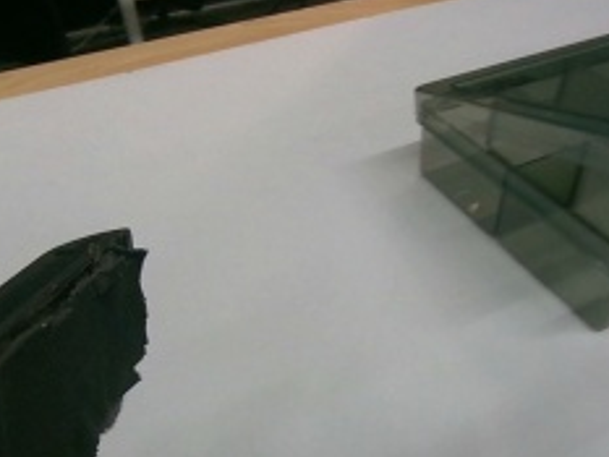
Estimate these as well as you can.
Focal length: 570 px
Tell me the distance from the camera to the surface at (406, 301).
=> 0.234 metres
Tell me the distance from the camera to the surface at (213, 9).
=> 2.123 metres
Tell me the distance from the camera to the surface at (192, 382).
=> 0.212 metres
